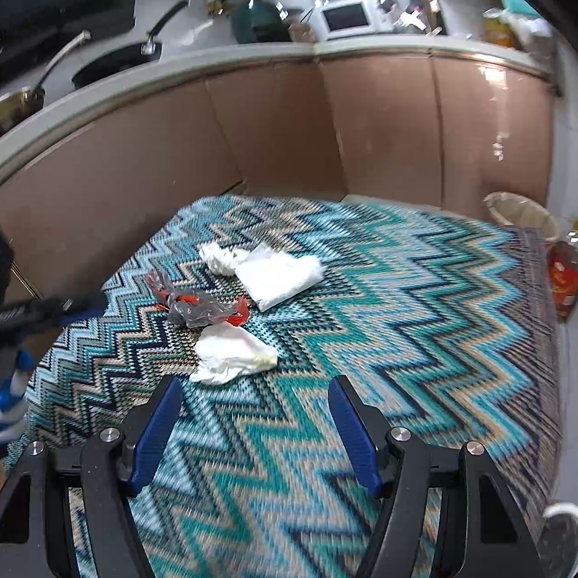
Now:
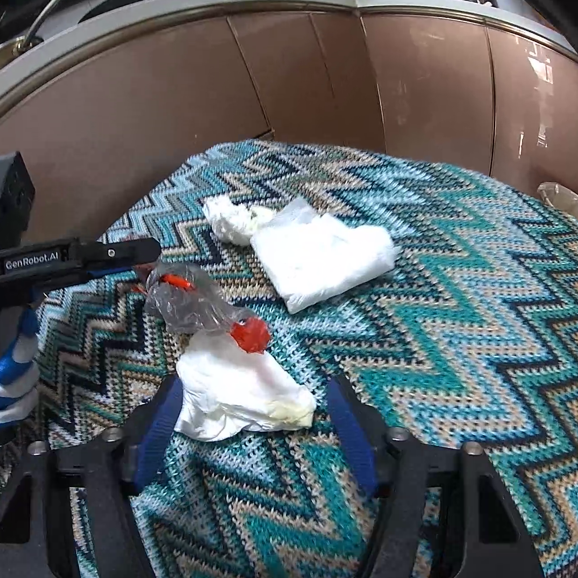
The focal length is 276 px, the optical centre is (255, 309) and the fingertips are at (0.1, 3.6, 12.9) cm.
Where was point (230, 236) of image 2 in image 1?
[220, 270]
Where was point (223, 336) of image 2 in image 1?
[223, 325]
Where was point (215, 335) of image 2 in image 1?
[218, 325]
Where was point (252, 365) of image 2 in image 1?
[241, 338]
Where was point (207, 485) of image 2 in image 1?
[219, 413]
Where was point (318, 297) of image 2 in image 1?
[277, 300]
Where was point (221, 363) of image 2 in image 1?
[223, 339]
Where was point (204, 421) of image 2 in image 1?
[214, 375]
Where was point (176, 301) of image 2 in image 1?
[192, 308]
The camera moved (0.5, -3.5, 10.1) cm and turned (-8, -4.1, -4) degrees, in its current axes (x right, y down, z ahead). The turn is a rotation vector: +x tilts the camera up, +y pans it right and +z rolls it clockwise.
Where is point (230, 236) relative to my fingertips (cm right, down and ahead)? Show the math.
Same point in image 1: (220, 270)
Lens distortion: small
With the camera's turn undone = (220, 270) rotated by (8, 4.1, 4) degrees = (243, 228)
Disparity in x = 243 - 230 = 13 px
Pixels from centre = 243 - 255 = -12 px
Depth = (focal length * move right - pixels from centre * move ahead) / disparity = (276 * 0.5 - (-12) * 10.1) / 13 = (138 - (-121.2)) / 13 = 259.2 / 13 = 19.9 cm
Right of the camera = (x - centre x) * depth / focal length = (230 - 255) * 19.9 / 276 = -1.8 cm
Down from the camera = (y - centre y) * depth / focal length = (236 - 309) * 19.9 / 276 = -5.3 cm
From the fingertips = (right, down, depth) - fingertips = (-1.8, -5.3, 19.9) - (0.1, 3.6, 12.9) = (-1.9, -8.9, 7.0) cm
Between the fingers? no
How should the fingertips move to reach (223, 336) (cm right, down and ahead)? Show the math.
Same point in image 1: (223, 325)
Lens distortion: small
With the camera's turn undone = (223, 325) rotated by (8, 4.1, 4) degrees = (243, 285)
Disparity in y = 285 - 336 = -51 px
Pixels from centre = 285 - 309 = -24 px
Depth = (focal length * move down - pixels from centre * move ahead) / disparity = (276 * (-3.5) - (-24) * 10.1) / (-51) = (-966 - (-242.4)) / (-51) = -723.6 / (-51) = 14.2 cm
Right of the camera = (x - centre x) * depth / focal length = (223 - 255) * 14.2 / 276 = -1.6 cm
Down from the camera = (y - centre y) * depth / focal length = (336 - 309) * 14.2 / 276 = 1.4 cm
From the fingertips = (right, down, depth) - fingertips = (-1.6, 1.4, 14.2) - (0.1, 3.6, 12.9) = (-1.7, -2.2, 1.3) cm
Between the fingers? no
